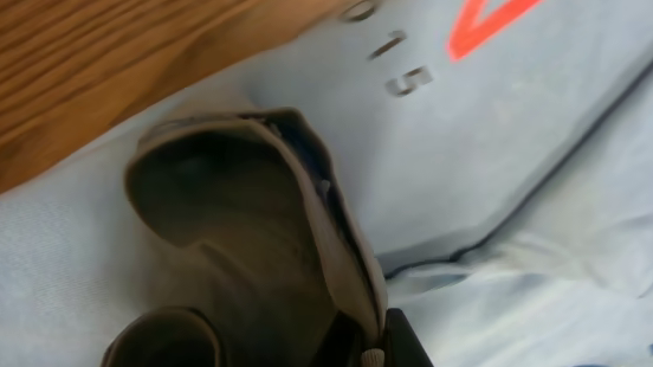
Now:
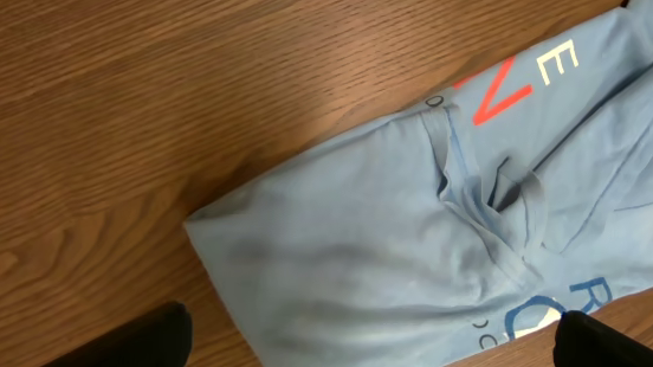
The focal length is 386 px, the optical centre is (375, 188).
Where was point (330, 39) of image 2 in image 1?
out of view
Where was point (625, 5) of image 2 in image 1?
out of view
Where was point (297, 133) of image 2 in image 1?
[82, 107]
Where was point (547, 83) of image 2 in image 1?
out of view
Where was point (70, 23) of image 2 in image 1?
out of view
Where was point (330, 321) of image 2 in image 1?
out of view
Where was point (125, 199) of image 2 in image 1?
out of view
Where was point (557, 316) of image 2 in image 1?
out of view
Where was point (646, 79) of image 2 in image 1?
out of view
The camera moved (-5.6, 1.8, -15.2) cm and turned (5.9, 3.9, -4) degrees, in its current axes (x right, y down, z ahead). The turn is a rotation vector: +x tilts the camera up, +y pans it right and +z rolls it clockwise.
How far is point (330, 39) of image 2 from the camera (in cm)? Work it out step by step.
Match in image 1: out of view, so can't triangulate
Estimated depth ≈ 27.8 cm
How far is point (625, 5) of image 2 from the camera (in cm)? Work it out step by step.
Match in image 1: out of view, so can't triangulate
Estimated depth ≈ 31.1 cm
